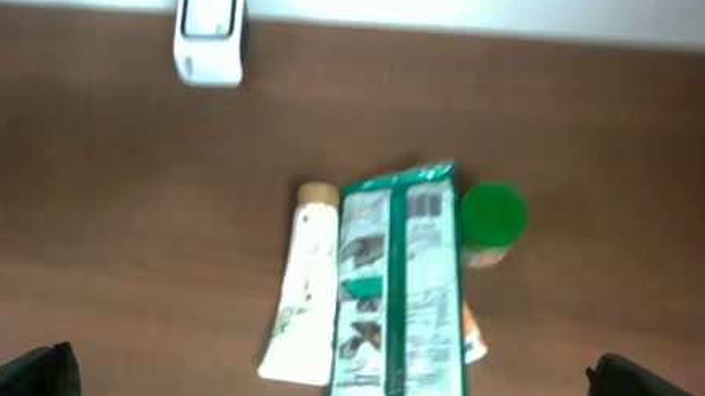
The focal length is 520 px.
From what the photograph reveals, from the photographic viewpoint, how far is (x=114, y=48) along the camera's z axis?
762mm

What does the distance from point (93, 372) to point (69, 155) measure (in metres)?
0.29

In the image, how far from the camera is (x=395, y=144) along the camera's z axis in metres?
0.68

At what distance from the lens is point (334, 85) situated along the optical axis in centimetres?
72.6

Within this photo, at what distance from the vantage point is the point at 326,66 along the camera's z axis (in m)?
0.74

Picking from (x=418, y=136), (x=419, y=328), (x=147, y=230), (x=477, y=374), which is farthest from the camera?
(x=418, y=136)

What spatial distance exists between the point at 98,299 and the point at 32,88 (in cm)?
36.0

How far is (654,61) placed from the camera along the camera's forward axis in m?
0.75

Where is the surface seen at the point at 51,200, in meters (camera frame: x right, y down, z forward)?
(-0.383, 0.003, 0.636)

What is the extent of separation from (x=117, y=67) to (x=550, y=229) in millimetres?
634

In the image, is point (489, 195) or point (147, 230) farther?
point (147, 230)

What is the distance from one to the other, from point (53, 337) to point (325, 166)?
36.9 cm

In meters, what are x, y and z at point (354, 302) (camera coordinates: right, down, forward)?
(0.001, 0.109, 0.542)

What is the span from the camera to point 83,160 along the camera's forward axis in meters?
0.66

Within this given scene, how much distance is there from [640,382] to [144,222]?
61.8 centimetres

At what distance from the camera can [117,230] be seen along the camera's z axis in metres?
0.62

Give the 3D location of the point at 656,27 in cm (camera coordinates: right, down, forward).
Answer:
(42.0, -23.6, 73.7)

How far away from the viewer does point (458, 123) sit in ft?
2.28

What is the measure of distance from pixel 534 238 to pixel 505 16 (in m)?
0.33

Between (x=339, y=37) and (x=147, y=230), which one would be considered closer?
(x=147, y=230)

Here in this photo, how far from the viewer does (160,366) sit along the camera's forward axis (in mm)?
540

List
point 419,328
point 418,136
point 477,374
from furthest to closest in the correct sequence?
point 418,136
point 477,374
point 419,328

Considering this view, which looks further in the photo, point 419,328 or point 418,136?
point 418,136
